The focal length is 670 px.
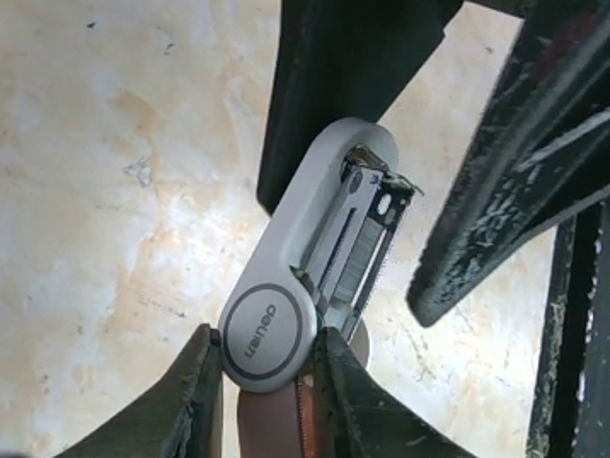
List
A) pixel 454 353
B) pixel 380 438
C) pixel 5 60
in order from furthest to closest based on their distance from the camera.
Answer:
pixel 454 353
pixel 5 60
pixel 380 438

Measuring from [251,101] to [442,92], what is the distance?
13.0 cm

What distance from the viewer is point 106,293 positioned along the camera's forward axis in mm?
254

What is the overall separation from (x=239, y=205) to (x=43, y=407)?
4.62 inches

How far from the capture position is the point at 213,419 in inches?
3.62

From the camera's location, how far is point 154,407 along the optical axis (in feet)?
0.316

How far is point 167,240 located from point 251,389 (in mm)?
147

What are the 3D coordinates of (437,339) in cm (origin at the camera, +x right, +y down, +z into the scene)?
(7.0, 5.9, 35.5)

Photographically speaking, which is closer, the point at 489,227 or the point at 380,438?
the point at 380,438

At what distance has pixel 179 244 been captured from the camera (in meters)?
0.275

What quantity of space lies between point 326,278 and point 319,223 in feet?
0.041

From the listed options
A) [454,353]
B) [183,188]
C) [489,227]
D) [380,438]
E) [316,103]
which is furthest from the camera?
[454,353]

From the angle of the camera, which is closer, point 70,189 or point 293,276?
point 293,276

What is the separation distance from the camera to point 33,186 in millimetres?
243

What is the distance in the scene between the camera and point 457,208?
124mm

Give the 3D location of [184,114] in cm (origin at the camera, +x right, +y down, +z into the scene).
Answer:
(-5.2, -4.9, 28.6)

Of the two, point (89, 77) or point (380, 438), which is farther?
point (89, 77)

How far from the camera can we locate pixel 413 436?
0.086 metres

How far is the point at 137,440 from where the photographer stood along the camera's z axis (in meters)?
0.083

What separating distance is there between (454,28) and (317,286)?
29.9 centimetres

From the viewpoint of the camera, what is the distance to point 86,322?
247mm

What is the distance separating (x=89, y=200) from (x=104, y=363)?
63 mm

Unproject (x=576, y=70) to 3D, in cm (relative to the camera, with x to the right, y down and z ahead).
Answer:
(4.3, -2.5, 10.9)
